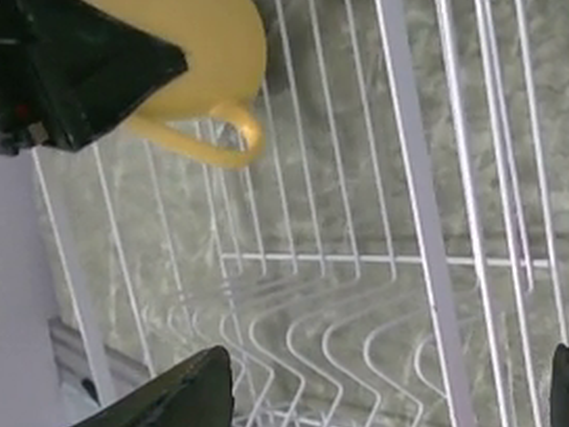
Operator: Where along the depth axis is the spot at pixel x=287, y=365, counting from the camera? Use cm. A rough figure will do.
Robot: 57 cm.
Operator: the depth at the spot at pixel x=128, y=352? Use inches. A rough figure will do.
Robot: 31 in.
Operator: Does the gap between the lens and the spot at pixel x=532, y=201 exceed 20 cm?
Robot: Yes.
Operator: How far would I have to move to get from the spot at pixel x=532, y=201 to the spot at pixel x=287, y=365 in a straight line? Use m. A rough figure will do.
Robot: 0.25 m.
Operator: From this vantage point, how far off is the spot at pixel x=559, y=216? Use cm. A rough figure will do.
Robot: 36 cm.
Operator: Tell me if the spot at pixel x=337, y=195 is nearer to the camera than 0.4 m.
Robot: No.
